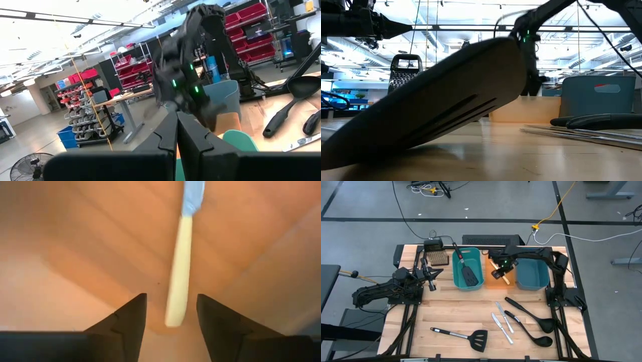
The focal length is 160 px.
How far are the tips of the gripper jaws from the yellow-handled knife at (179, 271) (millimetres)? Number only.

52

